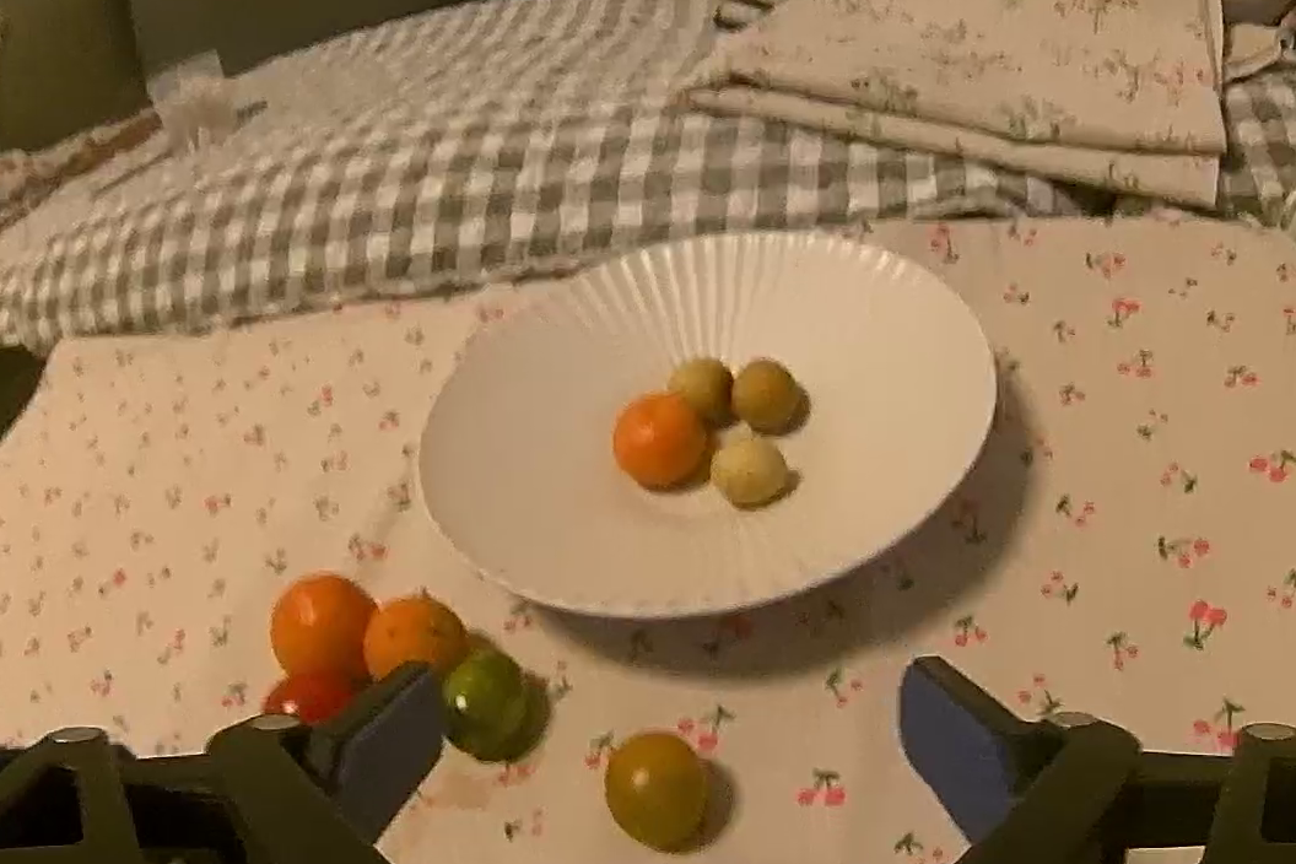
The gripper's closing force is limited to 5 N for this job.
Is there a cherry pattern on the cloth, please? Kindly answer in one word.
Yes
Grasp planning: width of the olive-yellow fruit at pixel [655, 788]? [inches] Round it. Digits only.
1
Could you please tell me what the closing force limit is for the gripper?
The closing force limit is 5 N.
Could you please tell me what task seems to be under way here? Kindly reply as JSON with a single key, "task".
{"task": "moving small round fruits onto a plate"}
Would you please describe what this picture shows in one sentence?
A two-jawed gripper is poised over a cherry-print cloth with small round fruits in orange, red, green and yellowish tones, some on a white ribbed plate and others beside it, with checked and floral fabrics behind.
